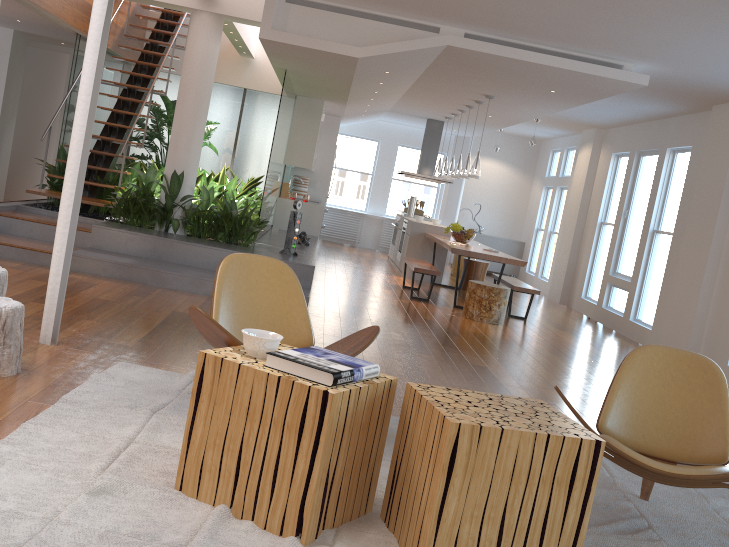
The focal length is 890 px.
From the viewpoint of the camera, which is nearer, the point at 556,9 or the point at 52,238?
the point at 556,9

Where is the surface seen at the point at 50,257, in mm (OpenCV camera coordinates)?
(-2698, -138, 7613)

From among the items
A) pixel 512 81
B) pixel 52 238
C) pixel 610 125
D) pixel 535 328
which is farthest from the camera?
pixel 610 125

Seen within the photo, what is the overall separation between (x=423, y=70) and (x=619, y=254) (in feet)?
13.5

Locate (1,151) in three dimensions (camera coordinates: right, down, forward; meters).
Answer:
(-4.96, -1.67, 12.08)

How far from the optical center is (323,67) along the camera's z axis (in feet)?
28.7

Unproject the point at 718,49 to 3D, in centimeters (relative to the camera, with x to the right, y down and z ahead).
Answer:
(267, -169, 668)

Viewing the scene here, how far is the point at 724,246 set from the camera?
342 inches

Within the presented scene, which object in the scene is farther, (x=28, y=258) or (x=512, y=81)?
(x=512, y=81)

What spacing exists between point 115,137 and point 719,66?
21.3ft

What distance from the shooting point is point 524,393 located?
20.1 ft

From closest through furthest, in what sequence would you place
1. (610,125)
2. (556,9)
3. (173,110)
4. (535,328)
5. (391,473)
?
(391,473), (556,9), (535,328), (173,110), (610,125)

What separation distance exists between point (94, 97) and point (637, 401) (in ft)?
10.6

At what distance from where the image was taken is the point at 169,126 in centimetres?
1141

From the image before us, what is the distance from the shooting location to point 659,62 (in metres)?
7.58

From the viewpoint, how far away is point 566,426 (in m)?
3.02

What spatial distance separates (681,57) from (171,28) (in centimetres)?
705

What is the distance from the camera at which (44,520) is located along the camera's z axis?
2685 mm

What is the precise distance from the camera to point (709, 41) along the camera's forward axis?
6475 mm

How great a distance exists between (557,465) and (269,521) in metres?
0.96

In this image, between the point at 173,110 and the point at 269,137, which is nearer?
the point at 173,110

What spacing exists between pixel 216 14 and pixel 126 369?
503cm

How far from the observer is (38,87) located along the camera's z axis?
13.0 m
